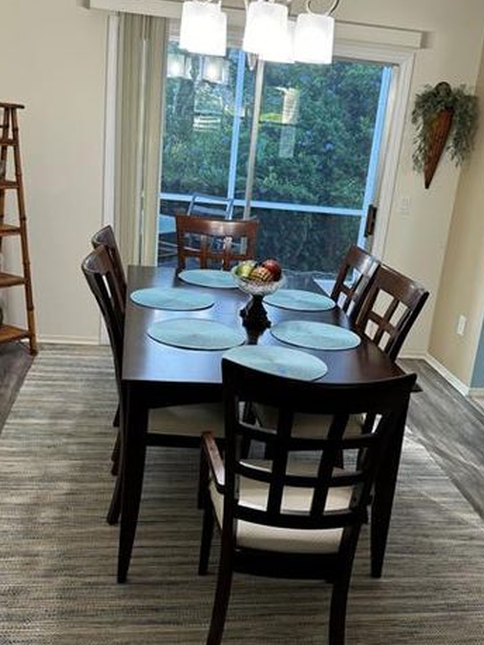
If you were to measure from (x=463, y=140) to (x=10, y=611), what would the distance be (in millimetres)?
3787

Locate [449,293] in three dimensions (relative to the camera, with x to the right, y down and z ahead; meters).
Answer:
(1.47, -0.20, 4.51)

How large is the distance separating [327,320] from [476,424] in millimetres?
1493

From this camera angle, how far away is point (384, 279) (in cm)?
278

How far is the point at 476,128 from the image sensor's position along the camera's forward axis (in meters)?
4.27

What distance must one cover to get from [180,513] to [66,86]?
279 cm

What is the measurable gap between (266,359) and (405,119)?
283cm

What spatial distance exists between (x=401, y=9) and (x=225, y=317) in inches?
108

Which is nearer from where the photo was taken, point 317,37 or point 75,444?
point 317,37

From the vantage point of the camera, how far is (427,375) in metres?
4.46

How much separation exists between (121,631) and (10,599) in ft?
1.27

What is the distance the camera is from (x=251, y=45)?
2.22 meters

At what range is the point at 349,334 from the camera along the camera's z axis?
2.57 meters

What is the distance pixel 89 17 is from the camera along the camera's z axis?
3.98 m

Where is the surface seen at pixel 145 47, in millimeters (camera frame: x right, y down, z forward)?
(-593, -1699, 4048)

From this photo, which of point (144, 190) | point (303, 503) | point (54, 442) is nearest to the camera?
point (303, 503)

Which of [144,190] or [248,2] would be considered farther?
[144,190]

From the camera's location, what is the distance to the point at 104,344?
4.46 meters

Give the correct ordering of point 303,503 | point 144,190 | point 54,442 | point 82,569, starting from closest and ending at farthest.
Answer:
point 303,503 < point 82,569 < point 54,442 < point 144,190

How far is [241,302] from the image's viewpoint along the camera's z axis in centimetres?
291

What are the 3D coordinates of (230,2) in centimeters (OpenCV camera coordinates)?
(-7, -200, 408)

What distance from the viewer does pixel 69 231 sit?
4304mm

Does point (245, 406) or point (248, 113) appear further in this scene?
point (248, 113)
